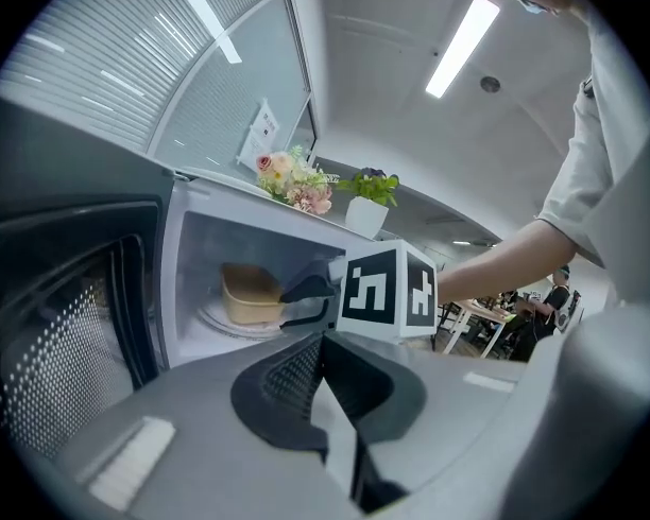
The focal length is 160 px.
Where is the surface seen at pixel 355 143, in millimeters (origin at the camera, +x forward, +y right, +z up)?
(2244, 498, 1906)

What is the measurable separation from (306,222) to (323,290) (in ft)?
0.298

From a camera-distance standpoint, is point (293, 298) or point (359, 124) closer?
point (293, 298)

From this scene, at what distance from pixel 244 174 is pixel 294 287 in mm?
1102

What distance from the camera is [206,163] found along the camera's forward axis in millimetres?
629

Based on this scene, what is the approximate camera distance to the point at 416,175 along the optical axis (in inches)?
88.24

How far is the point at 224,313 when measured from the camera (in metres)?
0.249

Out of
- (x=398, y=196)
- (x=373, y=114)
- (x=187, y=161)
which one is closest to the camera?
(x=187, y=161)

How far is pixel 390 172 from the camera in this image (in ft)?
7.500

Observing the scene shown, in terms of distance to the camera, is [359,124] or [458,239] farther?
[458,239]

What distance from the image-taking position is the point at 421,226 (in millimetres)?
3570

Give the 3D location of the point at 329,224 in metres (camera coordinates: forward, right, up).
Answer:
(0.212, 0.006, 0.048)

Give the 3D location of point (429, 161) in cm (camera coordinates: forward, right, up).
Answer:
(215.8, 177.4, 165.3)

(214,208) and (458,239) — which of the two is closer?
(214,208)

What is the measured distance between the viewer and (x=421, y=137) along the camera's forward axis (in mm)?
2076

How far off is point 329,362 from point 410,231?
164.63 inches

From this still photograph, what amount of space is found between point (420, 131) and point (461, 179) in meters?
1.128

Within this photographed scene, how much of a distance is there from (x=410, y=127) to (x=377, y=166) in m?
0.989

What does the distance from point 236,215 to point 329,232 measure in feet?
0.399

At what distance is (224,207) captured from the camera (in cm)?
12.9

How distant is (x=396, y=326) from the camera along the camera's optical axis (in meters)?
0.092

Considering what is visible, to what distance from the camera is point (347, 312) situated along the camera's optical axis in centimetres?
12.8

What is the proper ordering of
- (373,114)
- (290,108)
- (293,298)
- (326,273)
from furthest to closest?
(373,114)
(290,108)
(293,298)
(326,273)
